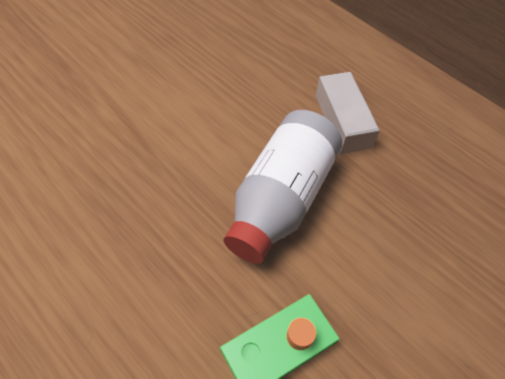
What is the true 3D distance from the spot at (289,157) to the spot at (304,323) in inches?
4.3 inches

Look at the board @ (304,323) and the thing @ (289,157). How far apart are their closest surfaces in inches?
1.3 inches

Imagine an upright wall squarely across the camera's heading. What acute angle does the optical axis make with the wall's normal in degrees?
58°

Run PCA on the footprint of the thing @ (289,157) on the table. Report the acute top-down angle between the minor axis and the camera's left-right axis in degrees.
26°

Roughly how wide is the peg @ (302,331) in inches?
0.7 inches

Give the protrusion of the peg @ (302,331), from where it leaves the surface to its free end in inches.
0.5 inches

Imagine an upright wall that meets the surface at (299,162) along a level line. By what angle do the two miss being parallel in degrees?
73°

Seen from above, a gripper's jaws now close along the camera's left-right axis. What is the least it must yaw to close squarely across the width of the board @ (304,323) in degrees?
57°

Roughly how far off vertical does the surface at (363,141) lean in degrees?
0°

